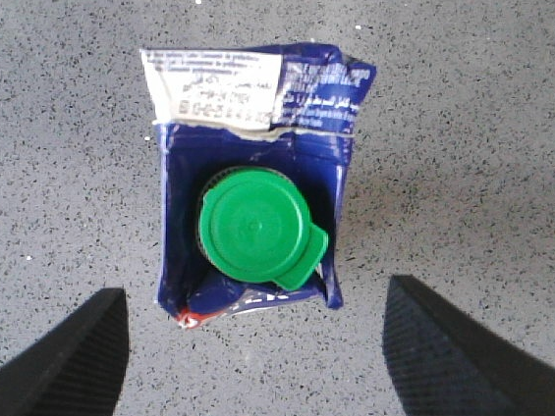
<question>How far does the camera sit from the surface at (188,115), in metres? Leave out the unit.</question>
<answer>0.13</answer>
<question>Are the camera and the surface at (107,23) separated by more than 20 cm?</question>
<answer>yes</answer>
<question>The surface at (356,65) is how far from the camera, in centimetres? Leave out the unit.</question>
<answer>14</answer>
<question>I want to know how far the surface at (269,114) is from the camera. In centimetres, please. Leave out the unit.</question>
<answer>14</answer>
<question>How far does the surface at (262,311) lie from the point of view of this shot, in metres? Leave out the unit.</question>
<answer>0.32</answer>
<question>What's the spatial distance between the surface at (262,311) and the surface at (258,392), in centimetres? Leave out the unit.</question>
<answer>5</answer>
